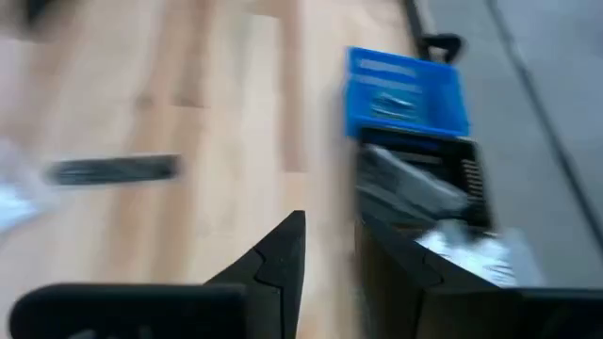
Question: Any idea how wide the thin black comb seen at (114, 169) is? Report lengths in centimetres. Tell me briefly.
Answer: The width across the thin black comb seen at (114, 169) works out to 3 centimetres.

